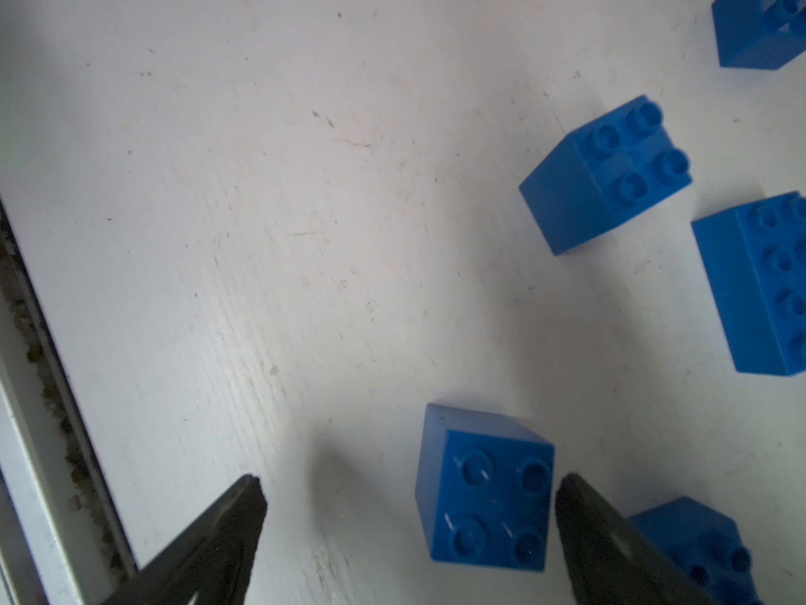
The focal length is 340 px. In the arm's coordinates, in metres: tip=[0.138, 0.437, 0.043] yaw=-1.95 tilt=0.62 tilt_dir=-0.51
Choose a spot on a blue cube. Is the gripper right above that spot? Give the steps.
Blue cube: at (486, 487)
Going straight down, the gripper lands at: (405, 458)
Error right in the picture ~ 0.019 m
Error up in the picture ~ 0.003 m
Picture right, in the arm's axes = (cos(yaw), sin(yaw)) = (cos(-1.95), sin(-1.95)) = (-0.370, -0.929)
Picture up, in the arm's axes = (-sin(yaw), cos(yaw)) = (0.929, -0.370)
Move = error right * picture right + error up * picture up = 0.019 * (-0.370, -0.929) + 0.003 * (0.929, -0.370) = (-0.004, -0.019) m
Goal = tip + move = (0.138, 0.437) + (-0.004, -0.019) = (0.134, 0.418) m
Length of the move = sqrt((-0.004)**2 + (-0.019)**2) = 0.019 m
Lined up (within 0.02 m)? 0.019 < 0.02, so yes
